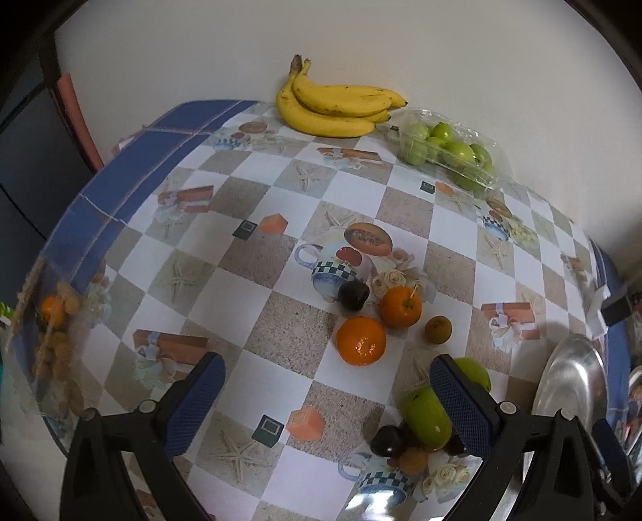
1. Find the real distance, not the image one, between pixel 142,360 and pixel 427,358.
281 mm
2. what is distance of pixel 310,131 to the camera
342 mm
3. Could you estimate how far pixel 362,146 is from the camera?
345 mm
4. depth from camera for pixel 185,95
434 mm
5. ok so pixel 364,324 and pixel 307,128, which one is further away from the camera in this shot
pixel 307,128
